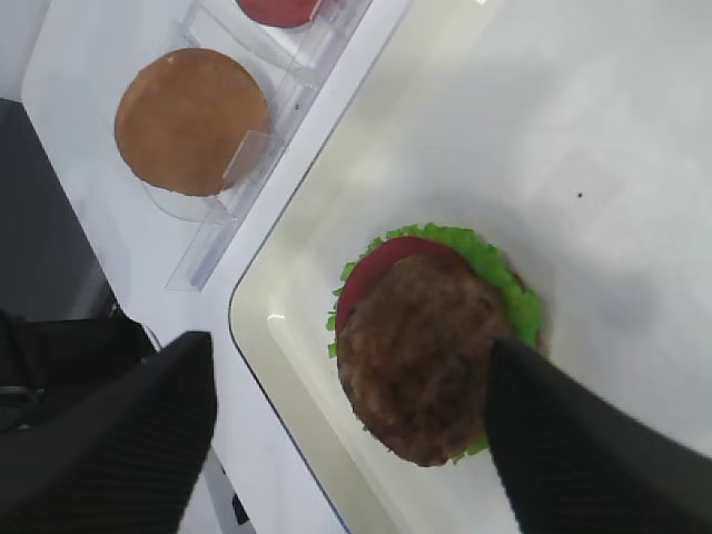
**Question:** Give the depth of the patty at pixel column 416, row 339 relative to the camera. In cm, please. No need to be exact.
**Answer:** 24 cm

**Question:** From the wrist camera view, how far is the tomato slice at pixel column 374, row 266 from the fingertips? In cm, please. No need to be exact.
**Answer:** 16 cm

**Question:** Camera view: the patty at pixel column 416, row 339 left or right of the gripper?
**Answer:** right

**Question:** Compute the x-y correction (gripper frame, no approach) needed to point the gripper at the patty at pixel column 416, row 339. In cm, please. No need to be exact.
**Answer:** 3 cm right, then 6 cm down

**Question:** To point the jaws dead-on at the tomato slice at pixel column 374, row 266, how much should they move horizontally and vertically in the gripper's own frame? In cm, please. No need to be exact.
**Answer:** 1 cm right, then 4 cm down

